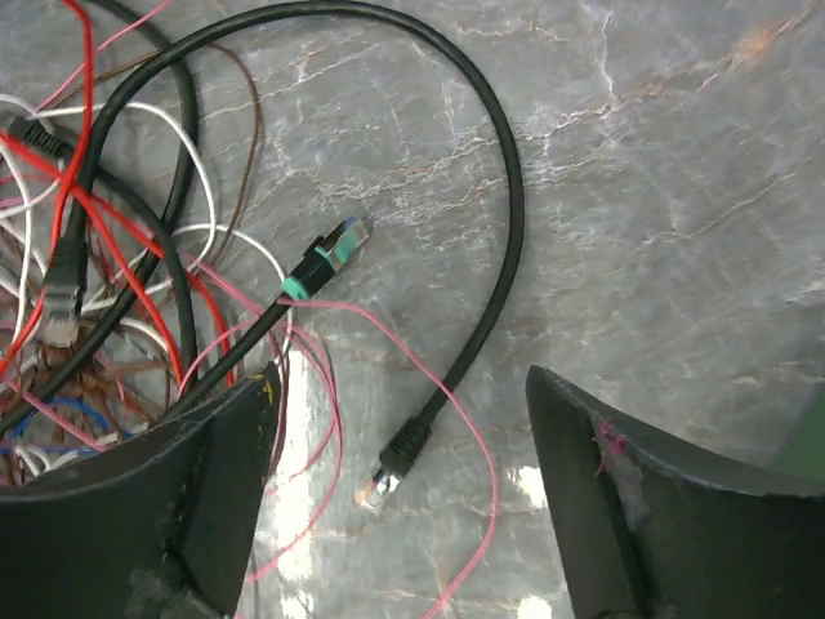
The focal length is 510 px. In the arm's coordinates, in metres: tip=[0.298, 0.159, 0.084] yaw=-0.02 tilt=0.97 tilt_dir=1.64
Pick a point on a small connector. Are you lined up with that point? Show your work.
Small connector: at (330, 252)
Spot straight below the gripper: (423, 374)
Gap right in the picture ≈ -0.036 m
Gap up in the picture ≈ 0.049 m
Picture right, in the arm's axes = (cos(yaw), sin(yaw)) = (cos(-0.02), sin(-0.02)) = (1.000, -0.020)
Picture up, in the arm's axes = (-sin(yaw), cos(yaw)) = (0.020, 1.000)
Move = gap right · picture right + gap up · picture up = -0.036 · (1.000, -0.020) + 0.049 · (0.020, 1.000) = (-0.035, 0.050) m
Goal = tip + move = (0.298, 0.159) + (-0.035, 0.050) = (0.263, 0.209) m
Distance to move = √((-0.035)² + 0.050²) = 0.061 m
Lined up (within 0.02 m)? 0.061 ≥ 0.02, so no
